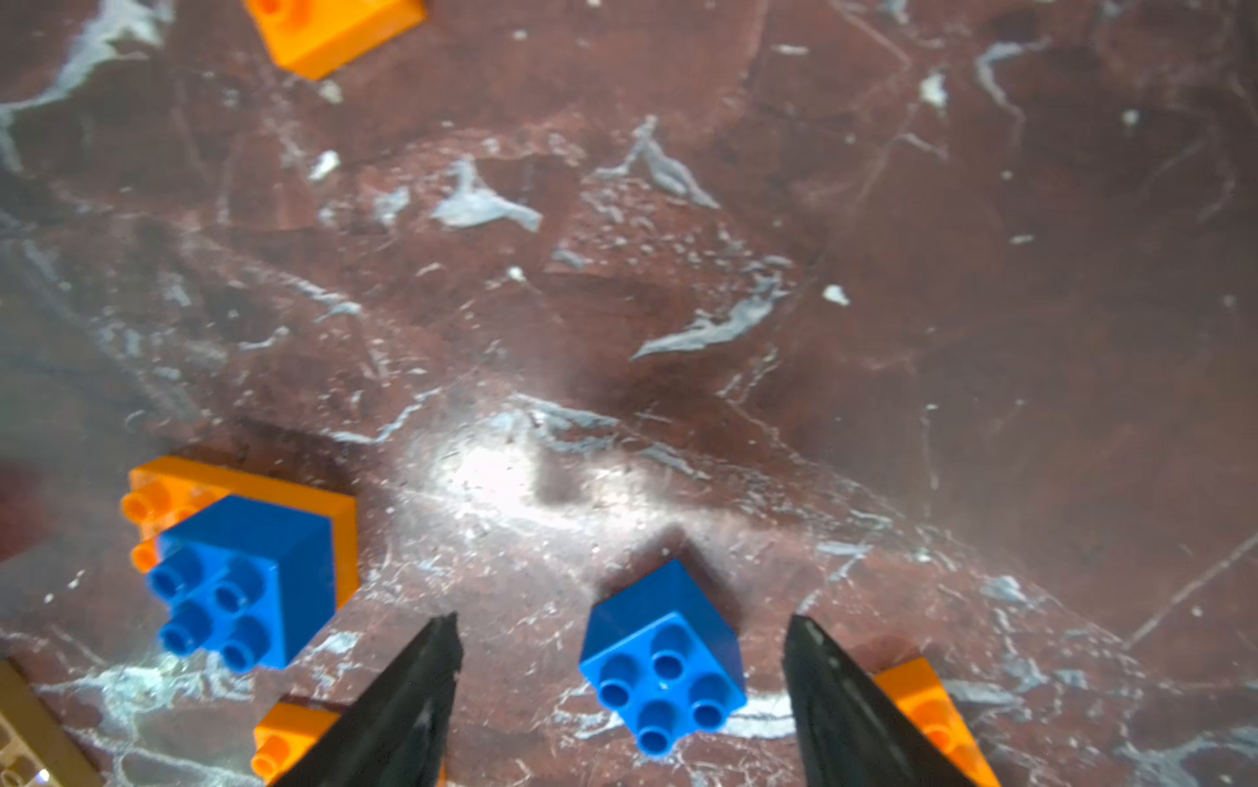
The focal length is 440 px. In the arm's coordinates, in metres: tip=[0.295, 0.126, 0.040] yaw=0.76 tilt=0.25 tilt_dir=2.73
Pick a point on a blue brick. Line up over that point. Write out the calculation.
Blue brick: at (661, 657)
Spot straight below the gripper: (632, 550)
Error right in the picture ≈ 0.009 m
Error up in the picture ≈ -0.015 m
Picture right, in the arm's axes = (cos(yaw), sin(yaw)) = (cos(0.76), sin(0.76)) = (0.725, 0.689)
Picture up, in the arm's axes = (-sin(yaw), cos(yaw)) = (-0.689, 0.725)
Move = error right × picture right + error up × picture up = 0.009 × (0.725, 0.689) + (-0.015) × (-0.689, 0.725) = (0.017, -0.005) m
Target = tip + move = (0.295, 0.126) + (0.017, -0.005) = (0.312, 0.121) m
Length of the move = √(0.017² + (-0.005)²) = 0.018 m
Already lined up (within 0.02 m)? 0.018 < 0.02, so yes
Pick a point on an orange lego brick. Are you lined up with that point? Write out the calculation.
Orange lego brick: at (911, 684)
Spot straight below the gripper: (632, 550)
Error right in the picture ≈ 0.077 m
Error up in the picture ≈ -0.029 m
Picture right, in the arm's axes = (cos(yaw), sin(yaw)) = (cos(0.76), sin(0.76)) = (0.725, 0.689)
Picture up, in the arm's axes = (-sin(yaw), cos(yaw)) = (-0.689, 0.725)
Move = error right × picture right + error up × picture up = 0.077 × (0.725, 0.689) + (-0.029) × (-0.689, 0.725) = (0.076, 0.032) m
Target = tip + move = (0.295, 0.126) + (0.076, 0.032) = (0.371, 0.158) m
Length of the move = √(0.076² + 0.032²) = 0.082 m
Lined up (within 0.02 m)? 0.082 ≥ 0.02, so no
